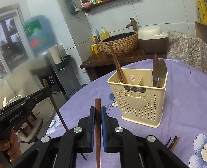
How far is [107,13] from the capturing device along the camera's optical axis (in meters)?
1.01

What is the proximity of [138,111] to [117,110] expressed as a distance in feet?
0.38

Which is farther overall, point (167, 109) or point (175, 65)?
point (175, 65)

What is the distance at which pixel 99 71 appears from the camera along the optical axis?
1.09 m

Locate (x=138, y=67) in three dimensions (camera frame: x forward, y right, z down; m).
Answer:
(0.557, 0.191, -0.088)

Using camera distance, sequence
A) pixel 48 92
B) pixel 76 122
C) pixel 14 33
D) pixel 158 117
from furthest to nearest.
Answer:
pixel 14 33
pixel 76 122
pixel 158 117
pixel 48 92

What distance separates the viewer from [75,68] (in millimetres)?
1130

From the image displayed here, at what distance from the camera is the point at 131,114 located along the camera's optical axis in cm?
29.8

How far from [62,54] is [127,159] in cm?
108.5

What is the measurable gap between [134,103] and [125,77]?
0.09 meters

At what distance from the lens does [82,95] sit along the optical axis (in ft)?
1.74

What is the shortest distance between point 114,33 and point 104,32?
12.4cm

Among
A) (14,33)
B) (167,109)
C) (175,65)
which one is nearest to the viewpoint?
(167,109)

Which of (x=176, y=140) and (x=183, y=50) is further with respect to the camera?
(x=183, y=50)

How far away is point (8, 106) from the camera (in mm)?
134

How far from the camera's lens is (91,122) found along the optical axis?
0.09 meters

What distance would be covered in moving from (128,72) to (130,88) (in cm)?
7.4

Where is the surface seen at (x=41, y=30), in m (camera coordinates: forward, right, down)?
(0.776, -0.582, -0.511)

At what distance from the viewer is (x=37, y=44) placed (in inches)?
32.08

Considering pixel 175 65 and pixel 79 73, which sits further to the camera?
pixel 79 73

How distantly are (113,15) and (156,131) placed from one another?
1.18 metres

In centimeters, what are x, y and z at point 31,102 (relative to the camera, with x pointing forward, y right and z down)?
(13.5, -11.1, 2.9)

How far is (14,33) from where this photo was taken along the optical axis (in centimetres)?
77.3
